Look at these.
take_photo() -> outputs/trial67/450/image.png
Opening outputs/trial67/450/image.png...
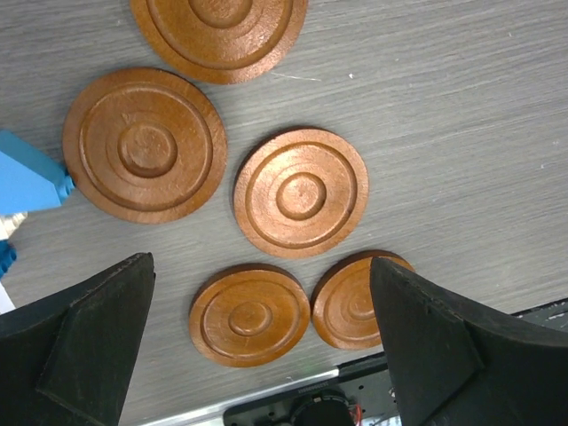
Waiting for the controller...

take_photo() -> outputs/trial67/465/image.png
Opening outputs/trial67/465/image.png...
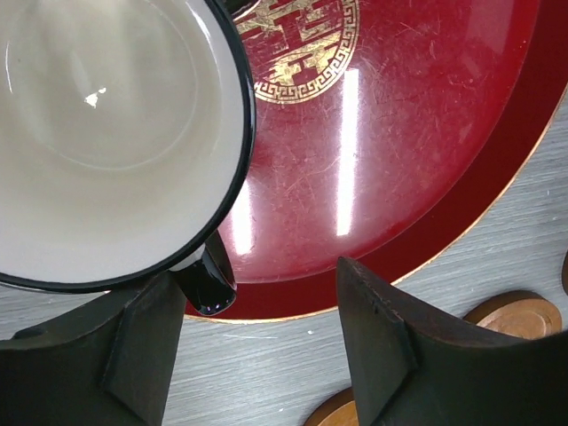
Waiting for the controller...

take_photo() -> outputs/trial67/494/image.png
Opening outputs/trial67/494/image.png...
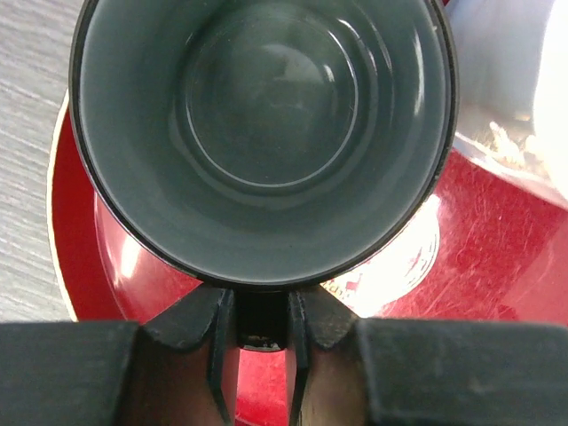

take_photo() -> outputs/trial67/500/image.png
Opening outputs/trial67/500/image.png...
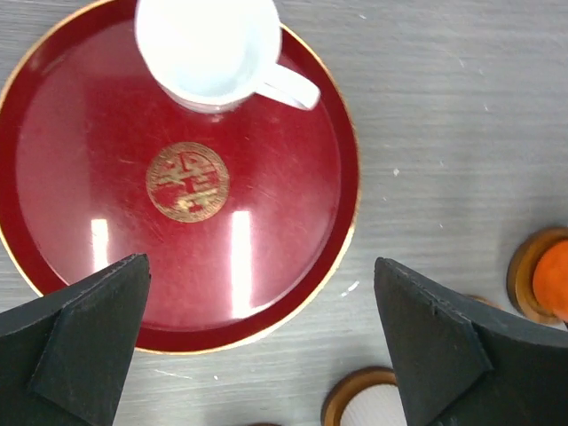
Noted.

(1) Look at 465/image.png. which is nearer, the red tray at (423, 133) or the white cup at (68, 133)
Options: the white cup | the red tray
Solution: the white cup
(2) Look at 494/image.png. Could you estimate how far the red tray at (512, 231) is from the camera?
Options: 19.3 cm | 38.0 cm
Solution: 19.3 cm
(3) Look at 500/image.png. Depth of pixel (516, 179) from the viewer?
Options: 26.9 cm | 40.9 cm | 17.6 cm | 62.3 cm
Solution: 40.9 cm
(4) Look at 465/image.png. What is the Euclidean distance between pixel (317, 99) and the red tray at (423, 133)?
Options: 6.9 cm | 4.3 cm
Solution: 6.9 cm
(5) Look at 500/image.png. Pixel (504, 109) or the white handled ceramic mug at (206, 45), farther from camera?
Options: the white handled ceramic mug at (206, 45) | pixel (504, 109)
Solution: pixel (504, 109)
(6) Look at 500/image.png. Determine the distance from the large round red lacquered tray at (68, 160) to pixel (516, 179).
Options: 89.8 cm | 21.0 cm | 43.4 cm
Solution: 43.4 cm
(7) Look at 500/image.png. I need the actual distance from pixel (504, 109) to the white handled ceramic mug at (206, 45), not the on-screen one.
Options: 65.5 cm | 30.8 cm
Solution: 30.8 cm
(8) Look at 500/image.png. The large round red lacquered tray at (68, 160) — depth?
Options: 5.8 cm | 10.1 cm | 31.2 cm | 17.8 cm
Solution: 31.2 cm
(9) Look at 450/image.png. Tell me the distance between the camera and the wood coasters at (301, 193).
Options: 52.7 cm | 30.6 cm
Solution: 30.6 cm
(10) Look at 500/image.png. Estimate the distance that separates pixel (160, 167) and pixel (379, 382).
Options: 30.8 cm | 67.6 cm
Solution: 30.8 cm
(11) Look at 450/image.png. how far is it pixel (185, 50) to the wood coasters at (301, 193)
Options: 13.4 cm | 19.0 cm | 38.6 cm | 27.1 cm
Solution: 13.4 cm
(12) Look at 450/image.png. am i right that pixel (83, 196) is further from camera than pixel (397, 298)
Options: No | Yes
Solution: Yes
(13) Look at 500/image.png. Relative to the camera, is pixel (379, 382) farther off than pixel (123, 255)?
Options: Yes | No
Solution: Yes
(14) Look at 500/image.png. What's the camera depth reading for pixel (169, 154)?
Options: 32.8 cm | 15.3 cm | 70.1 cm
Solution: 32.8 cm
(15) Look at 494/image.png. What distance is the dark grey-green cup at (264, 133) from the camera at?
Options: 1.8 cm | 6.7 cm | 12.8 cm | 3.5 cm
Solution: 12.8 cm
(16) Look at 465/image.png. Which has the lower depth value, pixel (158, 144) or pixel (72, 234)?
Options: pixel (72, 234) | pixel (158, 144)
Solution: pixel (72, 234)
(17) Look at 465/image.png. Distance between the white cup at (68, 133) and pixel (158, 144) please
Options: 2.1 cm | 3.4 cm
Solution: 3.4 cm
